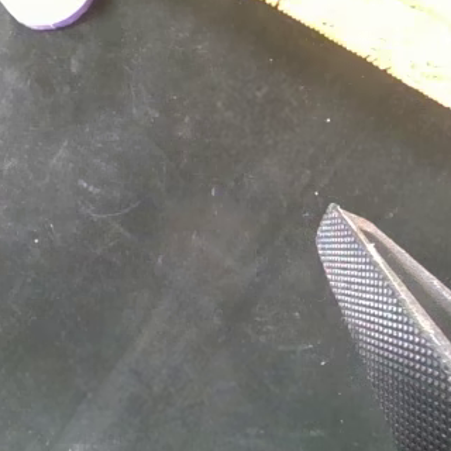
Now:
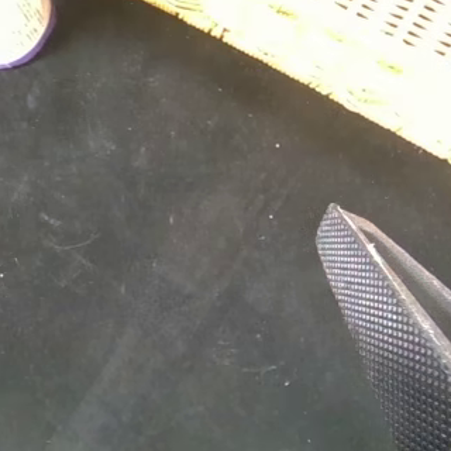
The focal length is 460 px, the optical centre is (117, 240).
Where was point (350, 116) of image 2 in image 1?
[408, 92]
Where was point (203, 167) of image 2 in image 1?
[249, 139]
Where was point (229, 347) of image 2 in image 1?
[265, 323]
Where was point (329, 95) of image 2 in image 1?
[387, 69]
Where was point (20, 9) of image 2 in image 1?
out of view
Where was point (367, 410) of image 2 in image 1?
hidden
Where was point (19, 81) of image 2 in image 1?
[62, 43]
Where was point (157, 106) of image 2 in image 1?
[204, 74]
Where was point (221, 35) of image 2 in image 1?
[277, 3]
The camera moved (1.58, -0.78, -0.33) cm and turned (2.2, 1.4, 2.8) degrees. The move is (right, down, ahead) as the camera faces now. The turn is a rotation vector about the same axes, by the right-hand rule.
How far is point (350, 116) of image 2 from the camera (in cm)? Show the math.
Match in image 1: (408, 92)
Lens distortion: small
With the camera's turn undone = (408, 92) rotated by (-2.2, -1.4, -2.8) degrees = (382, 100)
Shift in x = 382 - 350 = 32 px
Pixels from centre = 382 - 117 = 265 px
Depth = (focal length * move right - pixels from centre * move ahead) / shift = (460 * 1.58 - 265 * (-0.33)) / 32 = (726.8 - (-87.45)) / 32 = 814.25 / 32 = 25.4 cm
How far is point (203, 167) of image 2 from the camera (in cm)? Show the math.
Match in image 1: (249, 139)
Lens distortion: small
With the camera's turn undone = (249, 139) rotated by (-2.2, -1.4, -2.8) degrees = (231, 152)
Shift in x = 231 - 203 = 28 px
Pixels from centre = 231 - 117 = 114 px
Depth = (focal length * move right - pixels from centre * move ahead) / shift = (460 * 1.58 - 114 * (-0.33)) / 28 = (726.8 - (-37.62)) / 28 = 764.42 / 28 = 27.3 cm
